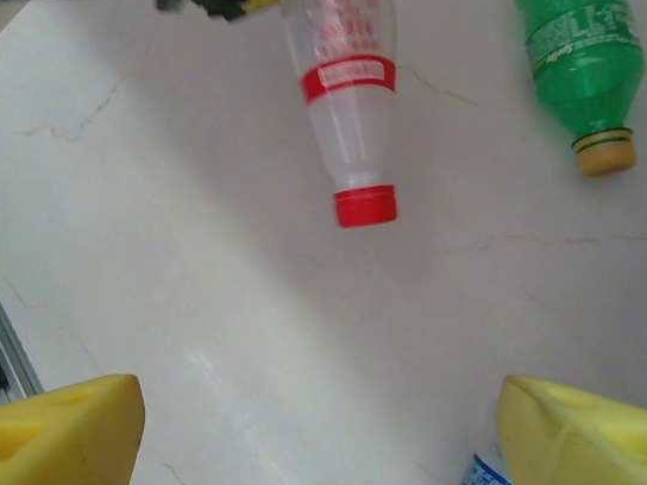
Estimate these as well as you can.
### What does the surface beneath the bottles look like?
Pale, marble-like, with thin brownish veins

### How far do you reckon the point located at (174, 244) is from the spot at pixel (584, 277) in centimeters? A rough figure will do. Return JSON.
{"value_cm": 31}

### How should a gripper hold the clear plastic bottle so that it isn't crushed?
Gently, around its body

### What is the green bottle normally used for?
Holding a drink

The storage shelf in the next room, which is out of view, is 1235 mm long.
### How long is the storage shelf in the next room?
1235 mm

